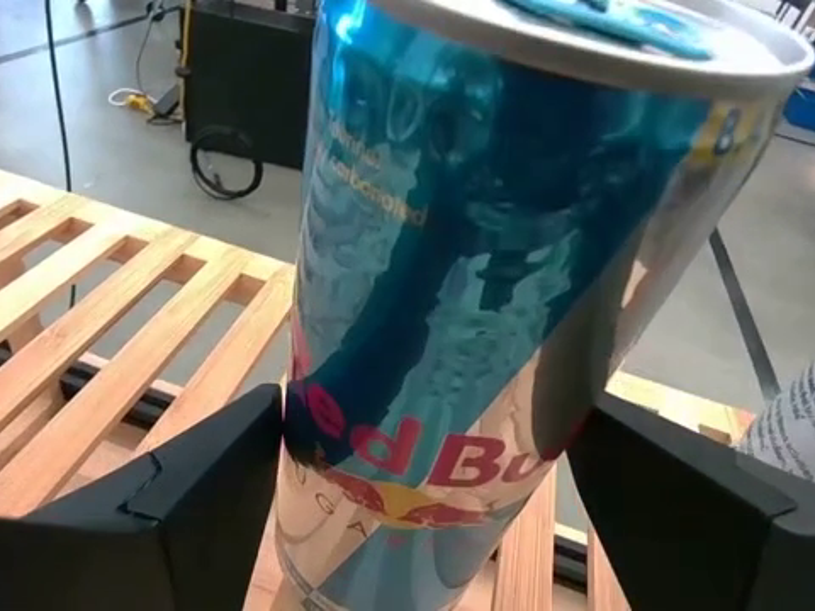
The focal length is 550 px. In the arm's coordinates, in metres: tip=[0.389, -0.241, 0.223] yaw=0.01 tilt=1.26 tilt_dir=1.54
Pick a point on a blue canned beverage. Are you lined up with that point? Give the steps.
Blue canned beverage: at (540, 129)
Going straight down, the gripper lands at: (387, 556)
Offset right in the image ≈ -0.002 m
Offset up in the image ≈ -0.022 m (measured in the arm's xy plane; from this camera angle, the point appears above the landing spot)
Image right, in the arm's axes = (cos(yaw), sin(yaw)) = (cos(0.01), sin(0.01)) = (1.000, 0.010)
Image up, in the arm's axes = (-sin(yaw), cos(yaw)) = (-0.010, 1.000)
Move = offset right × image right + offset up × image up = -0.002 × (1.000, 0.010) + (-0.022) × (-0.010, 1.000) = (-0.002, -0.022) m
Goal = tip + move = (0.389, -0.241) + (-0.002, -0.022) = (0.387, -0.263) m
Distance to move = √((-0.002)² + (-0.022)²) = 0.022 m
Lined up (within 0.02 m)? 0.022 ≥ 0.02, so no
